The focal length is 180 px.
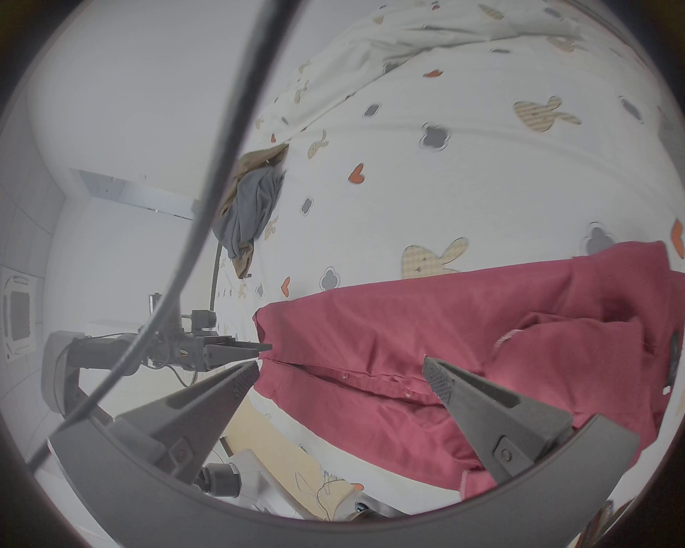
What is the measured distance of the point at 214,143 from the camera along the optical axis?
1.012m

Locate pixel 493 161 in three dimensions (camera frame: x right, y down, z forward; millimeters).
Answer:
(170, -126, 150)

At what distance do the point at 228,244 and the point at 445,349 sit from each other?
0.652 meters

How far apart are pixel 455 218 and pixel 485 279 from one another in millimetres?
76

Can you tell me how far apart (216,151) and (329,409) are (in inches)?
67.15

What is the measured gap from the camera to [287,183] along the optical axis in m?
0.497

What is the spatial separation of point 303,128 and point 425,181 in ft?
1.733

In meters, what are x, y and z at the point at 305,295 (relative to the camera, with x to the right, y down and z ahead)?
(-0.067, 0.040, 0.342)

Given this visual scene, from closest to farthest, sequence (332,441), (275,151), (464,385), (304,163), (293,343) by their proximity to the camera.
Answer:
(464,385)
(332,441)
(293,343)
(304,163)
(275,151)

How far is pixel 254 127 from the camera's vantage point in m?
0.742

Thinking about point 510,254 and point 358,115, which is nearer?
point 510,254

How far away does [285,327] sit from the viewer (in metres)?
0.343

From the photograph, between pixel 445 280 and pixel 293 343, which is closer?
pixel 445 280

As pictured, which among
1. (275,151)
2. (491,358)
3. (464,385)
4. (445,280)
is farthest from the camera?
(275,151)

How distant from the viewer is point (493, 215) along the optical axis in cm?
15.1

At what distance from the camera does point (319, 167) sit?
38.9 centimetres

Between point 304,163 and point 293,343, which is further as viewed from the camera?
point 304,163

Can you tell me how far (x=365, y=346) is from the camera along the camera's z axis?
229mm

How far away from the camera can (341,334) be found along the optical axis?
26.0 cm

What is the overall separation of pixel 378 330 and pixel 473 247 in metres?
0.143

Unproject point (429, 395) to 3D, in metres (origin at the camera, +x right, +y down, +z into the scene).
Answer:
(0.092, 0.127, 0.162)

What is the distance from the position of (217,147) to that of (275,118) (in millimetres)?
833

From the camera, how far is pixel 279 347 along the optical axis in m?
0.352
